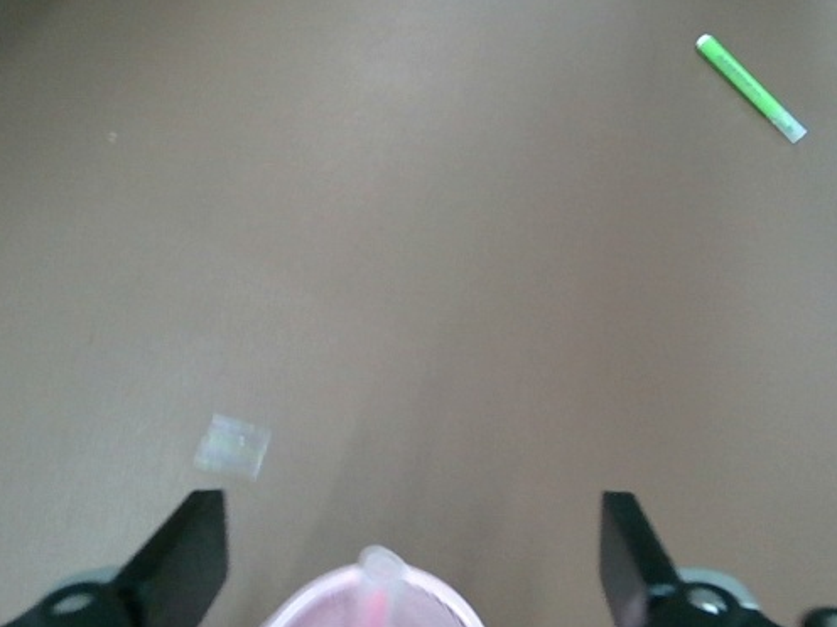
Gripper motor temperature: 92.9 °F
Give the along-axis distance from the fingertip plane to the marker located at (373, 599). Measure in cm. Reply in plain English. Answer: The marker located at (373, 599): 9.0 cm.
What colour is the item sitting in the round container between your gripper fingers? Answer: Pink
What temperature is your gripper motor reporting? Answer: Your gripper motor is reporting 92.9 °F.
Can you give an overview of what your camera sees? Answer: You are looking down at a plain brownish-grey surface with a green marker-like stick and a small piece of clear plastic lying on it. A round, pale pinkish container is partly visible at the bottom edge, with a pink item that has a clear end inside it. Two dark gripper fingers show in the lower corners.
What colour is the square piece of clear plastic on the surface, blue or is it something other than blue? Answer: Clear
